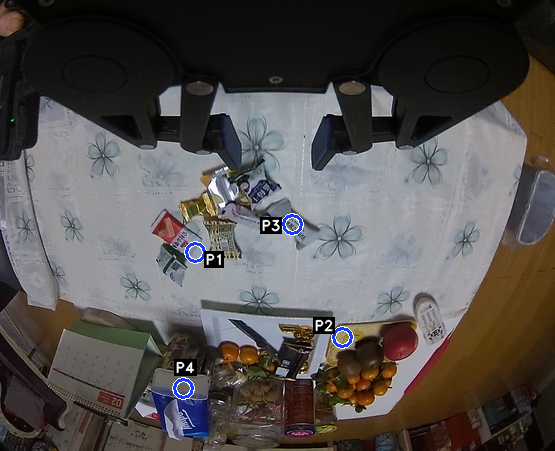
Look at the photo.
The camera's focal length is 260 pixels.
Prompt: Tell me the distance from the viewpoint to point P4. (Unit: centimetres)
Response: about 35.0cm

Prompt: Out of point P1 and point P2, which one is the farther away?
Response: point P2

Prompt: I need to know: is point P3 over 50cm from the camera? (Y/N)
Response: N

